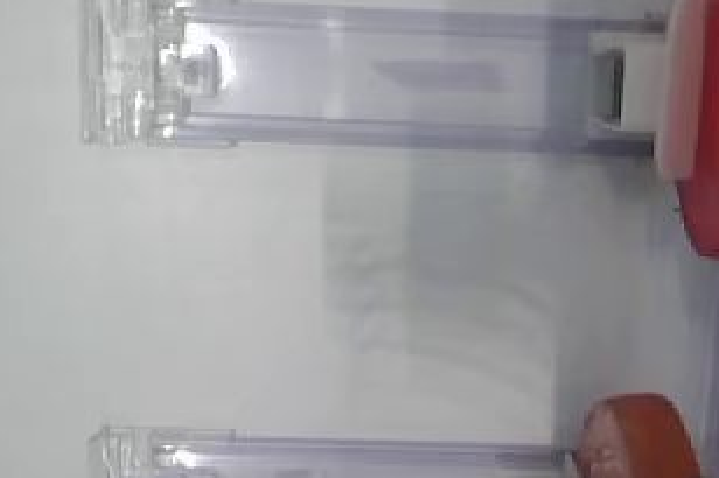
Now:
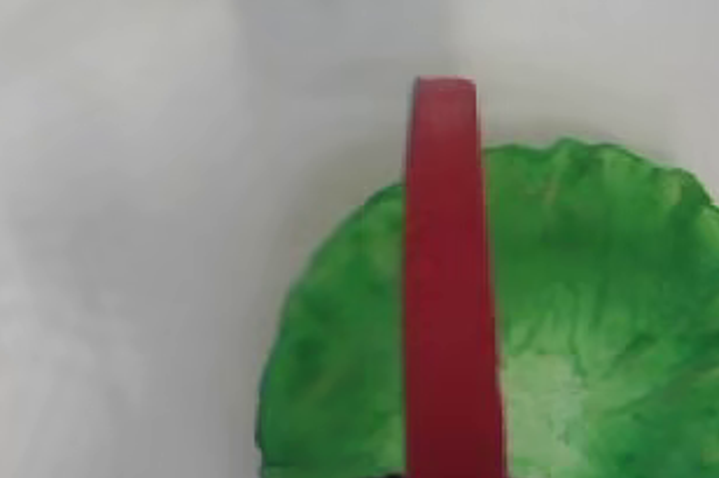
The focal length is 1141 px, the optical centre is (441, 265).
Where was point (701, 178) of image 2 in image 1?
out of view
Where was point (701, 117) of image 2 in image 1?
out of view
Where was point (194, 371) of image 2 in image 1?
out of view
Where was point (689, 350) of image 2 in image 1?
out of view
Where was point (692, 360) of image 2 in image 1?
out of view
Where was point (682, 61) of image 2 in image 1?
out of view
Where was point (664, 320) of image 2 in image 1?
out of view
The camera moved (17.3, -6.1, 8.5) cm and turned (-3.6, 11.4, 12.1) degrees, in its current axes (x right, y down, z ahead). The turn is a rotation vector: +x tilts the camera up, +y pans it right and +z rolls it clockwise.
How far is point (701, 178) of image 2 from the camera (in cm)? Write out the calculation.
Match in image 1: out of view, so can't triangulate
Depth ≈ 28.1 cm
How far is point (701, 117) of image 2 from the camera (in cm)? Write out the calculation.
Match in image 1: out of view, so can't triangulate
Depth ≈ 27.6 cm
